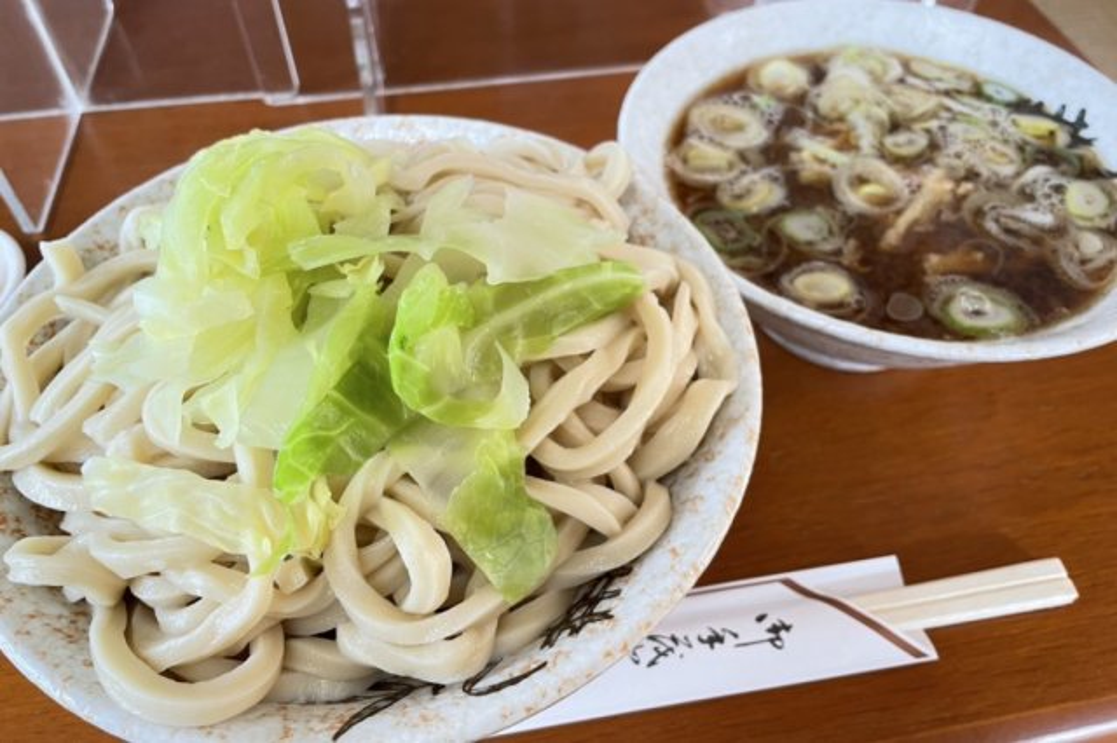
(1) Find the distance between the chopstick located at (973,595) and the camera. Roughly is fine.
Solution: 12 inches
(2) Verify: width of the chopstick located at (973,595) > 1 inch? Write 1 for yes and 0 for no.
Solution: 0
